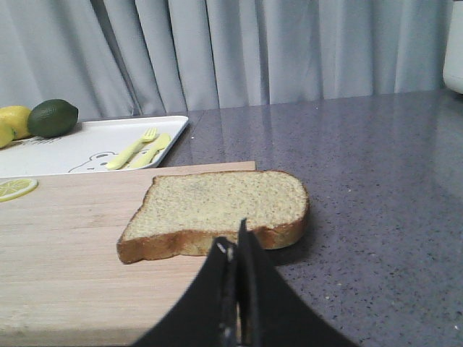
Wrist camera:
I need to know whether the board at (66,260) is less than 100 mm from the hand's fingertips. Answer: no
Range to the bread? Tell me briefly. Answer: From the lens, the bread is about 280 mm away.
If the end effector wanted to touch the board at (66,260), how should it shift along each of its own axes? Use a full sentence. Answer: It's 126 mm left, 91 mm down and 128 mm forward in the gripper's frame.
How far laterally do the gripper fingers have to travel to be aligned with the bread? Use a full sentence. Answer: To be in line with the bread, the fingertips should slide 14 mm left.
